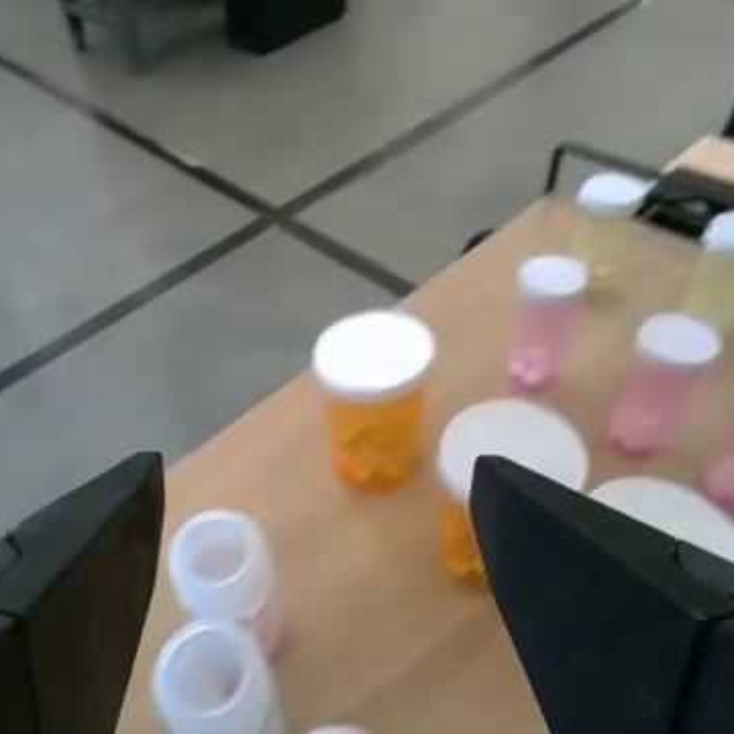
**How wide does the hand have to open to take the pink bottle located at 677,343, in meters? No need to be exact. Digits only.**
0.03

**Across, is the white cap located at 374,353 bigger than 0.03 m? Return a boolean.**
true

